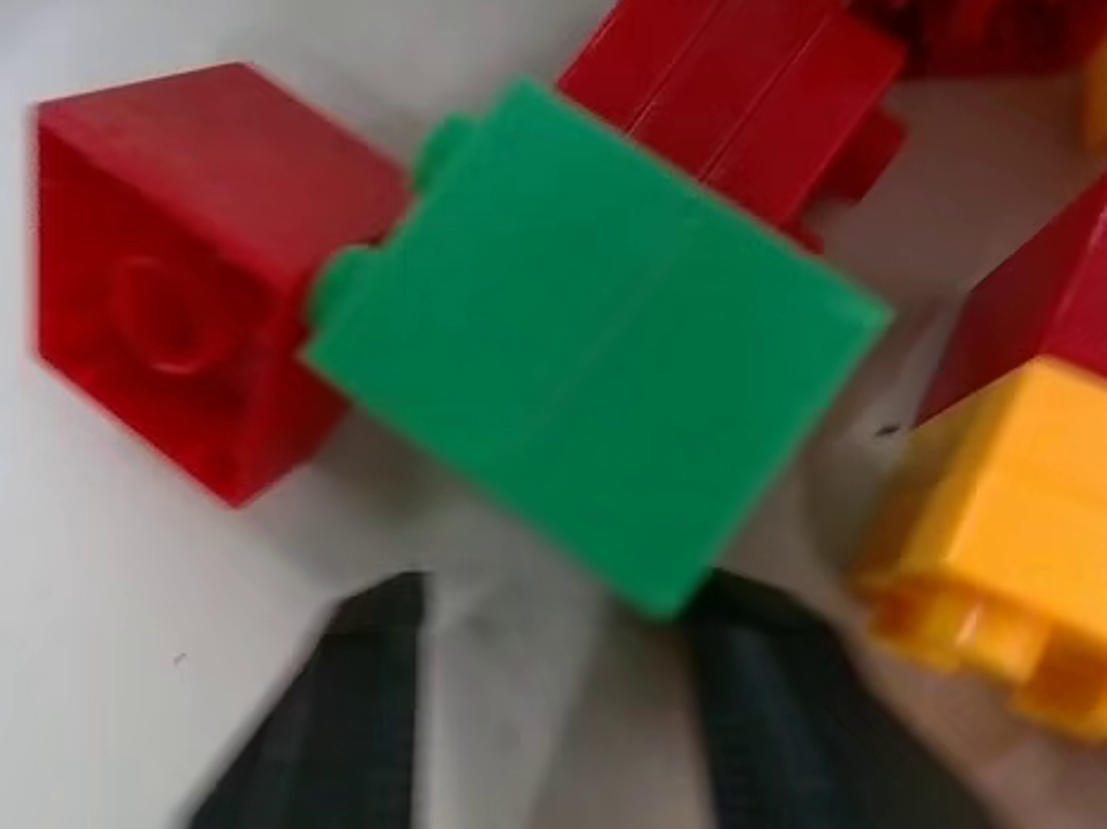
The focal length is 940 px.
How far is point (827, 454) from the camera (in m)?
0.102
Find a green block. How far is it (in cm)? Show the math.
Pixel: (576, 324)
Endpoints: (416, 206), (780, 469)
Span in the image = √((780 - 416)² + (469 - 206)²) = 449 px
Physical span ≈ 3.7 cm
Distance = focal length × physical span / span in the image = 940 × 3.7 / 449 = 7.7 cm
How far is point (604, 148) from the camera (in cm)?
7.8
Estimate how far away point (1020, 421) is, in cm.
7.5
